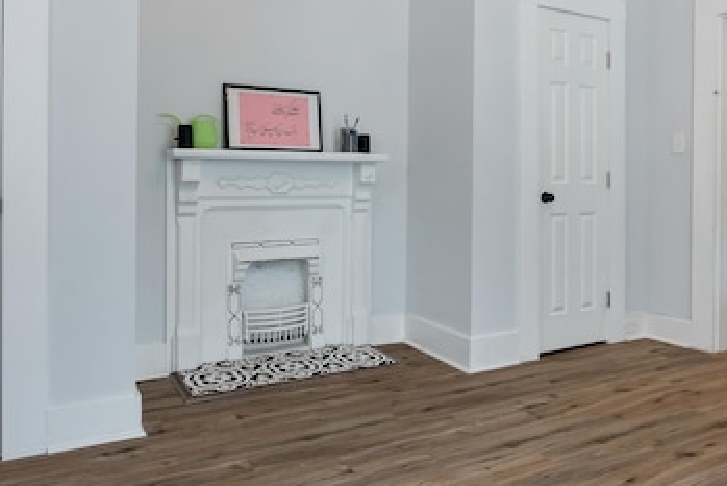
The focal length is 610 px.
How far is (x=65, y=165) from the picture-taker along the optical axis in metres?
2.37

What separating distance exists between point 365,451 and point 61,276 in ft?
4.36

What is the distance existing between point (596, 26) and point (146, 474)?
11.2 feet

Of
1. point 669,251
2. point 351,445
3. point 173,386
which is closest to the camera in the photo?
point 351,445

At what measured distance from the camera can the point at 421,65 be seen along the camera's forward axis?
375 centimetres

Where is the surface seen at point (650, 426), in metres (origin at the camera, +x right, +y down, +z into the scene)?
(1.21, 0.76, 2.57)

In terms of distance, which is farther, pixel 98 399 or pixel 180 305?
pixel 180 305

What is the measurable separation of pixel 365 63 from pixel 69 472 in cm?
266

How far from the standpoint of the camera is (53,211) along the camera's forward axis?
2.36 meters

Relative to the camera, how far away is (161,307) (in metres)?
3.37

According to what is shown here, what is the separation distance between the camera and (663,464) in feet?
7.30

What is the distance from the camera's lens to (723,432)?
2480mm

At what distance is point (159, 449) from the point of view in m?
2.45

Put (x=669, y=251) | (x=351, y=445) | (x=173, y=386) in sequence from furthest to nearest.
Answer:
(x=669, y=251) → (x=173, y=386) → (x=351, y=445)

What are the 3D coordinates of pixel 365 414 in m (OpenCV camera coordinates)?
(0.02, 0.74, 2.78)

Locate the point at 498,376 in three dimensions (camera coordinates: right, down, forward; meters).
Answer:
(0.73, 0.70, 3.28)

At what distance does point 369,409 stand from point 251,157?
4.86ft

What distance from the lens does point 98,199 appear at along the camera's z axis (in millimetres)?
2437

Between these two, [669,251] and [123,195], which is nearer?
[123,195]

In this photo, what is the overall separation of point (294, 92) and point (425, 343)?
5.60 ft

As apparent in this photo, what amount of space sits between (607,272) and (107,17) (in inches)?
124

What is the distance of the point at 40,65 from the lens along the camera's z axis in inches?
90.1
